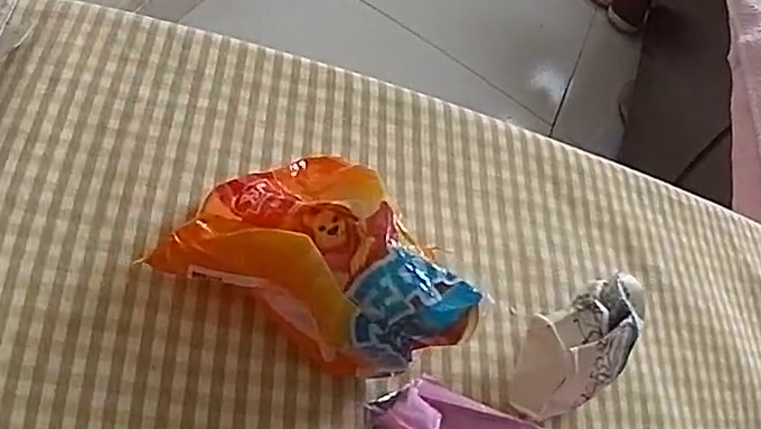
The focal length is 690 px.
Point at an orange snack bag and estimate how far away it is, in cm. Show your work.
Location: (311, 235)
Edge pixels: (285, 333), (378, 177)
Size in pixels = sqrt((378 - 285)^2 + (333 - 177)^2) = 182 px
Physical size: about 7.5 cm
Depth = focal length * physical size / size in pixels = 690 * 7.5 / 182 = 28.4 cm
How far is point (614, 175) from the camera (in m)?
0.423
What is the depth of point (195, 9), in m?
1.006
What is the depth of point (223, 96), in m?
0.342
